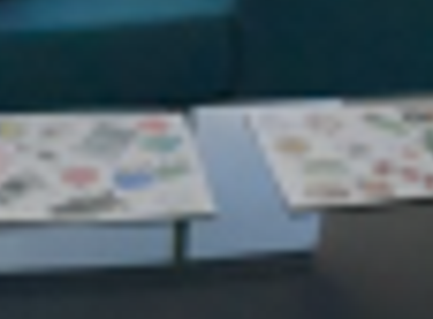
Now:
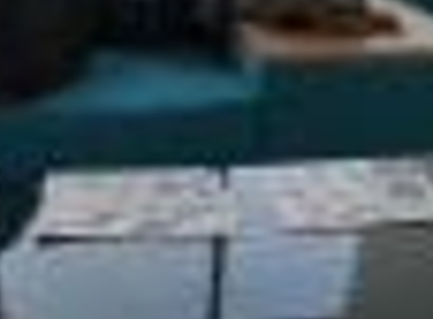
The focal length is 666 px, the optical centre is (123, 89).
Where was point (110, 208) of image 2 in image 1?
[23, 174]
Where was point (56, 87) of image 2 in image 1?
out of view
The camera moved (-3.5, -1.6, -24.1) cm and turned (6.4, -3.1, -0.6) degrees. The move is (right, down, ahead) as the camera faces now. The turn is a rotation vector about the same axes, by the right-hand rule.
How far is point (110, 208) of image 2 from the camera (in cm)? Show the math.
Same point in image 1: (23, 174)
Lens distortion: small
Without the rotation = (23, 174) rotated by (-6.4, 3.1, 0.6) degrees = (57, 249)
Disparity in x = 57 − 110 = -53 px
Pixels from centre = 57 − 123 = -66 px
Depth = (focal length × move right − pixels from centre × move ahead) / disparity = (666 × (-3.5) − (-66) × (-24.1)) / (-53) = (-2331 − 1590.6) / (-53) = -3921.6 / (-53) = 74.0 cm
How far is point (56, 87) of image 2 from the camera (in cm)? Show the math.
Same point in image 1: out of view, so can't triangulate
Depth ≈ 121.0 cm
